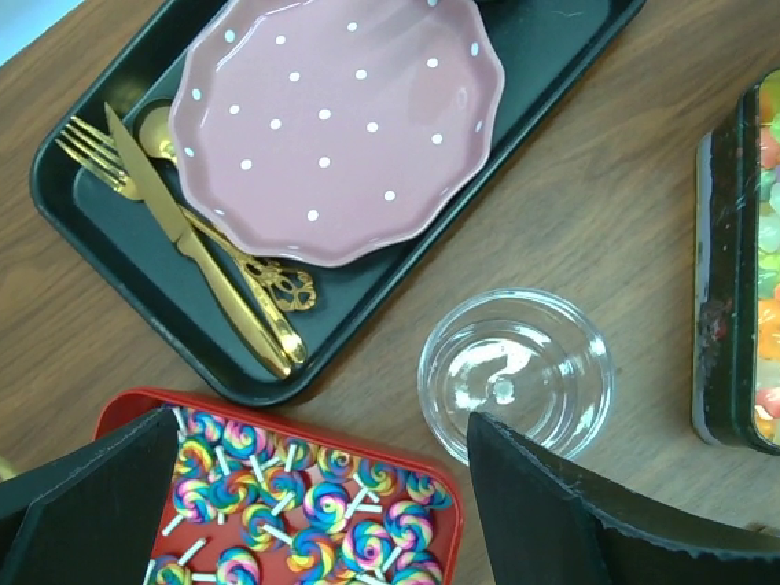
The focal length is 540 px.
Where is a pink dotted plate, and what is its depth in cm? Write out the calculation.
Location: (331, 120)
Endpoints: (172, 133), (490, 133)
Size in pixels = 490 - 172 = 318 px
Physical size ≈ 18.9 cm
Depth = focal length * physical size / size in pixels = 540 * 18.9 / 318 = 32.1 cm
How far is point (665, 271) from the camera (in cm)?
28.2
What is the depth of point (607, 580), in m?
0.071
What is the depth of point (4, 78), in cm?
39.1
